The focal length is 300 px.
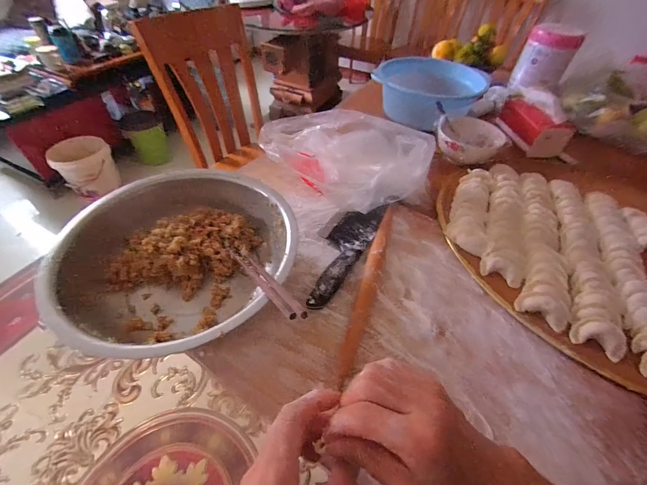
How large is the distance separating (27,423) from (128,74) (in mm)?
1828

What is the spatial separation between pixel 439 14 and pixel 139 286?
2433 millimetres

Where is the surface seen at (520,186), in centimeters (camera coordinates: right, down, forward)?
(38.3, -10.8, 57.6)

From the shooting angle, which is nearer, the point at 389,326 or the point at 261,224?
the point at 389,326

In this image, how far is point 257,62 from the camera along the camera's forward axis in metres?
1.892

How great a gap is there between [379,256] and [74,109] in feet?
6.028

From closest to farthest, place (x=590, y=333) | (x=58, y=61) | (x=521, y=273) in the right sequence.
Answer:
(x=590, y=333) < (x=521, y=273) < (x=58, y=61)

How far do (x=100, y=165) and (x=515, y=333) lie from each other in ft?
6.072

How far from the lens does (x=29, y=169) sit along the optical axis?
1486 millimetres

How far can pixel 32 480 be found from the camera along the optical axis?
2.733ft

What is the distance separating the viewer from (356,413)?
0.209m

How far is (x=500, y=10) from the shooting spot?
1.766 m

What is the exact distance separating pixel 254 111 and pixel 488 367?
1.234 metres

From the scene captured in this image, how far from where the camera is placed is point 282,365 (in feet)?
1.113

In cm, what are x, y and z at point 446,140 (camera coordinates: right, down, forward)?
(25.9, -21.5, 62.4)

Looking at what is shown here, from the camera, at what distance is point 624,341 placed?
0.354 metres

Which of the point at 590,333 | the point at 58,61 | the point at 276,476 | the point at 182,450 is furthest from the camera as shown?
the point at 58,61

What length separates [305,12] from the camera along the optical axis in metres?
1.701

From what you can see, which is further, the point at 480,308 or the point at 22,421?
the point at 22,421

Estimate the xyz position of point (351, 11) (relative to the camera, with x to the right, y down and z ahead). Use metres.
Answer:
(0.168, -1.381, 1.775)

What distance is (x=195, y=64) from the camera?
3.298ft

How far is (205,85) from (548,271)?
45.24 inches

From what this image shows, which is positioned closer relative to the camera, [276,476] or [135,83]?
[276,476]
